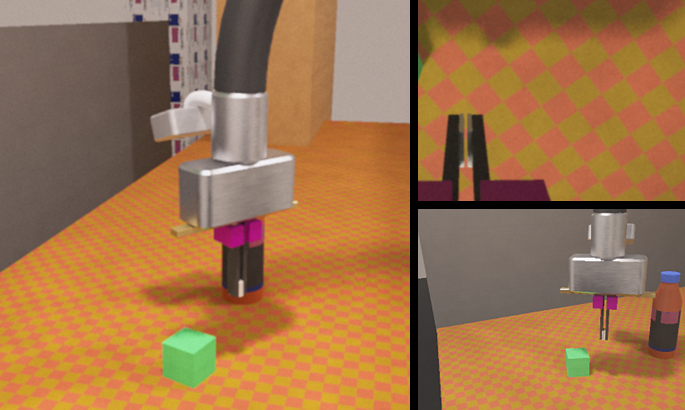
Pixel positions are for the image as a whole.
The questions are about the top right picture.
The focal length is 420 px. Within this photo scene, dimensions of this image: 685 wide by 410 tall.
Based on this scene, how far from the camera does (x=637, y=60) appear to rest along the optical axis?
225mm

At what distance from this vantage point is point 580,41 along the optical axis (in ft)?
0.709

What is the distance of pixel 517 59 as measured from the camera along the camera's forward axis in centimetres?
21.3

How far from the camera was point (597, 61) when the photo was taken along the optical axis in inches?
8.72

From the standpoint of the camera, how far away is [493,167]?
0.231 m

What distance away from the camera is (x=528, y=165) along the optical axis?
0.771 ft

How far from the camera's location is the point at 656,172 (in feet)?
0.823

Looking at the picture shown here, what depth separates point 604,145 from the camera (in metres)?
0.239
